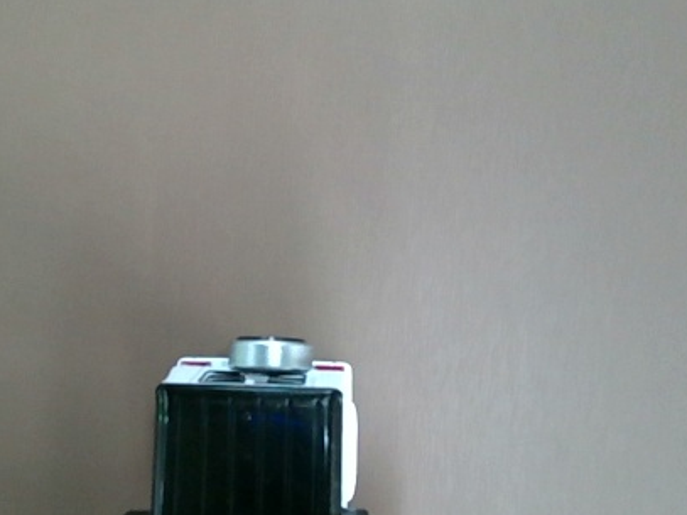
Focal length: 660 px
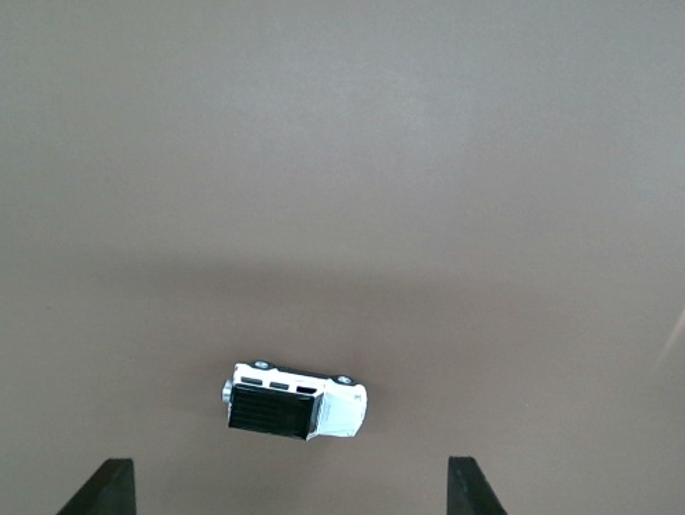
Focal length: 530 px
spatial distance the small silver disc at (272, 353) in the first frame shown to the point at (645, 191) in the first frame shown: 124 mm
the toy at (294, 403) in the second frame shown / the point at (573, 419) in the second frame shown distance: 275 mm
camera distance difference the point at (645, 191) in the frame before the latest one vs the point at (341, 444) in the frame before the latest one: 63 mm
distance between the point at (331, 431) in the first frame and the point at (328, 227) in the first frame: 75 mm
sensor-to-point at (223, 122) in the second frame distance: 466 mm
